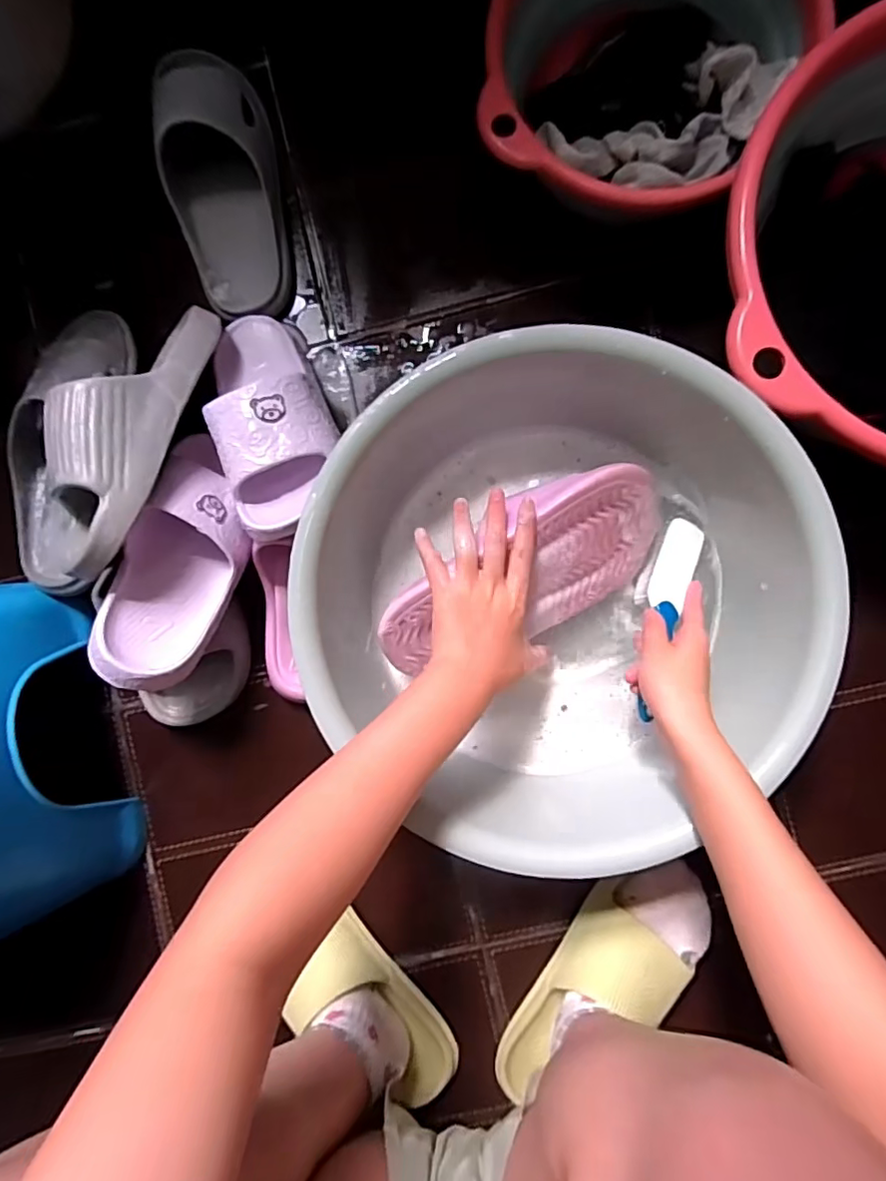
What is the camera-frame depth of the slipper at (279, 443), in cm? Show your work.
Opposite edges: (225, 330), (296, 527)
Actual span parallel to the image plane ≈ 18.4 cm
Apparent span = √((296 - 225)² + (527 - 330)²) = 209 px
Focal length ≈ 570 px
Distance from the camera = focal length · actual span / apparent span = 570 · 18.4 / 209 = 50.2 cm
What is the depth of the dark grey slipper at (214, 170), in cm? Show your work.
Opposite edges: (198, 51), (241, 318)
Actual span parallel to the image plane ≈ 26.2 cm
Apparent span = √((241 - 198)² + (318 - 51)²) = 270 px
Distance from the camera = focal length · actual span / apparent span = 570 · 26.2 / 270 = 55.3 cm
